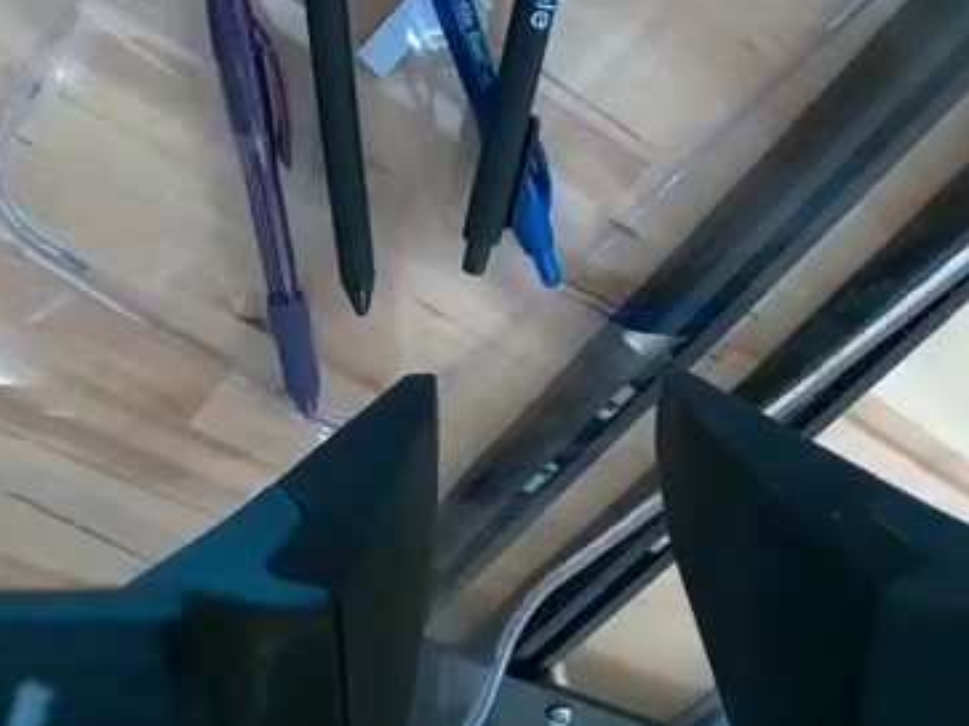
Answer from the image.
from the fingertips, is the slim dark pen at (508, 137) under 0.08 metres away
no

